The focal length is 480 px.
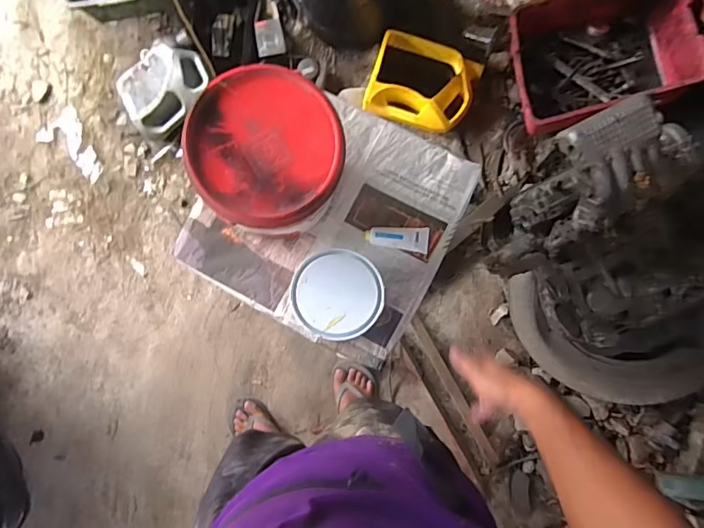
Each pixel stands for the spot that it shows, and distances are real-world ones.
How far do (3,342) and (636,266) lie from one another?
183.1cm

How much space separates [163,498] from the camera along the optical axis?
142.8 centimetres

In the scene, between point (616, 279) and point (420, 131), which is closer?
point (616, 279)

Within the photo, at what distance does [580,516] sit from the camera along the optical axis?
1.473 ft

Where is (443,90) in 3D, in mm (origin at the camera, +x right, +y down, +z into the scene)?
(268, -505, 1440)

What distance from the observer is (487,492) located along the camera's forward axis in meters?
1.402

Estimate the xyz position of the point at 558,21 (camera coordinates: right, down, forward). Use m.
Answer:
(0.580, -0.678, 1.406)

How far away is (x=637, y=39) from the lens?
1.411 meters

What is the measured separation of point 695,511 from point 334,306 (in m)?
1.324

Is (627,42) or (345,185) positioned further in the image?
(627,42)

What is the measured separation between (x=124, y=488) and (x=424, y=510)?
138.5 cm

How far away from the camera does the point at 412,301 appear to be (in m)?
0.704

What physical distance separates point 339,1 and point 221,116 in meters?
0.928

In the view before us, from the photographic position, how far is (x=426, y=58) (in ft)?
4.741

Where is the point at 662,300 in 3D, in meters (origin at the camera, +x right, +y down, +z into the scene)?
(0.717, 0.087, 1.119)

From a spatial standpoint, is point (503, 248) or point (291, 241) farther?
point (503, 248)

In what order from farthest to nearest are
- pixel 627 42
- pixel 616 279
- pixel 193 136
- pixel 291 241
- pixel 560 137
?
pixel 627 42
pixel 616 279
pixel 560 137
pixel 291 241
pixel 193 136

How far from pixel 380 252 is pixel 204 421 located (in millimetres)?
1021

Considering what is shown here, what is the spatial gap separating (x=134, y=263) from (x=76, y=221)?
230 millimetres

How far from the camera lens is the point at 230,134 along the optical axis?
0.548m

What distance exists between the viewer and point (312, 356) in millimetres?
1439

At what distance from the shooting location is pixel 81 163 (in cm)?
149.9

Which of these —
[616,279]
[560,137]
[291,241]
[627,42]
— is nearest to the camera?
[291,241]
